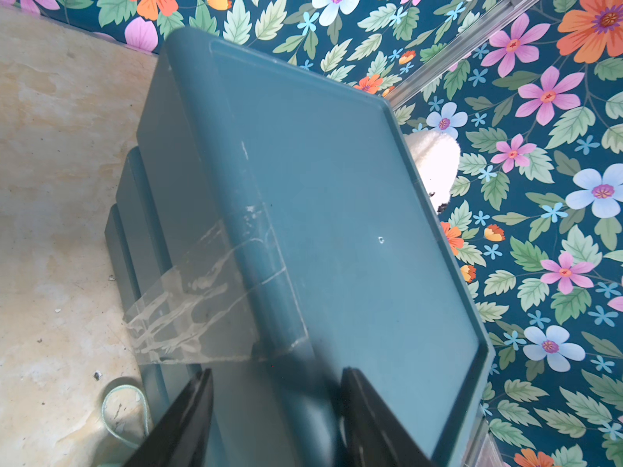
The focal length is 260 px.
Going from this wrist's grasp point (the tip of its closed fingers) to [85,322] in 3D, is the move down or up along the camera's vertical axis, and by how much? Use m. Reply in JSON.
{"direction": "down", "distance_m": 0.022}

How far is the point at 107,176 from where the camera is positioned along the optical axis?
0.26 metres

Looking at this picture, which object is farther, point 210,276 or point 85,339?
point 85,339

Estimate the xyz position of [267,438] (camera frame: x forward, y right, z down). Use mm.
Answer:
(88, -16, 66)

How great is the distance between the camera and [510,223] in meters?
0.64

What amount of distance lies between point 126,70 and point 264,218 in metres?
0.36

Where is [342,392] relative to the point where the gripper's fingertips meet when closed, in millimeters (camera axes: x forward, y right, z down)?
(1, 22, 2)

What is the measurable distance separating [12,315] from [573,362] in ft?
2.94

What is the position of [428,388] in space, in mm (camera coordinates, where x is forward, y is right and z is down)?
(147, 62, 78)

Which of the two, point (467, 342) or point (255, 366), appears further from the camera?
point (467, 342)

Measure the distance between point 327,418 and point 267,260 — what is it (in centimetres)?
5.2

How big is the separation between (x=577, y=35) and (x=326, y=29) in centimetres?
46.6

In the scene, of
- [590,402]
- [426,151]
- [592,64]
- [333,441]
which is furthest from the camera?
[590,402]

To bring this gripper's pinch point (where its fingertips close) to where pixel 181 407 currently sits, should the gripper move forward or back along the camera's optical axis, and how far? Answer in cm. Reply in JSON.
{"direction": "back", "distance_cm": 2.4}

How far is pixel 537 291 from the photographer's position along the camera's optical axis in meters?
0.62

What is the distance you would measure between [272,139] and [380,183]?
9.5 centimetres

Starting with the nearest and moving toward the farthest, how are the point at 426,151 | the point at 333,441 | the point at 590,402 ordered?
the point at 333,441 → the point at 426,151 → the point at 590,402

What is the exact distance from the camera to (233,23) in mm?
385

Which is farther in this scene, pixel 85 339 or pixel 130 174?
pixel 85 339

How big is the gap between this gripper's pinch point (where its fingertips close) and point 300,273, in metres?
0.04

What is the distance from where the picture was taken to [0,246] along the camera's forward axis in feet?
0.60

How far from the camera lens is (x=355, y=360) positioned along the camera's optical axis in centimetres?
11.2

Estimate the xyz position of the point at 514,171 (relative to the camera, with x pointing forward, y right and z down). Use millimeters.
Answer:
(626, 435, -127)

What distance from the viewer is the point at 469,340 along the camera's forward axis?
0.21 meters

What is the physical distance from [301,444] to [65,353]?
9.06 inches

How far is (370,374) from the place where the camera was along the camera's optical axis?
0.12m

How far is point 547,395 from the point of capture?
634mm
